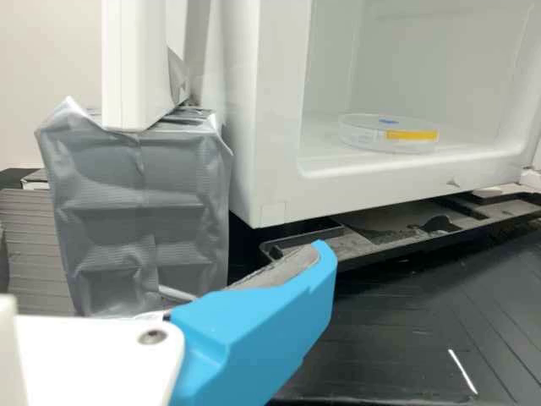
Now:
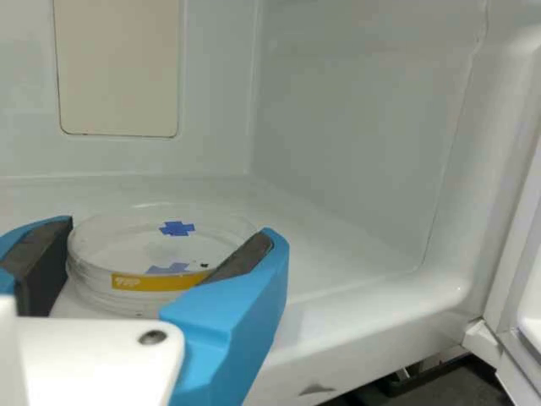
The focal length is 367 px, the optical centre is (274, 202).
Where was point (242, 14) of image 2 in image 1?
[358, 23]
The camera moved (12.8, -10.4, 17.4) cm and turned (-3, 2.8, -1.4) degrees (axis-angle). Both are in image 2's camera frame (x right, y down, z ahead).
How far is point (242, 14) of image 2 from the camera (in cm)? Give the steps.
Match in image 1: (358, 23)
Lens distortion: small
Corrected for the turn = (358, 23) rotated by (3, -2.8, 1.4) degrees = (346, 3)
Disparity in x = 346 - 242 = 104 px
Pixels from centre = 346 - 274 = 72 px
Depth = (focal length * move right - pixels from centre * move ahead) / disparity = (367 * 12.8 - 72 * 17.4) / 104 = (4697.6 - 1252.8) / 104 = 3444.8 / 104 = 33.1 cm
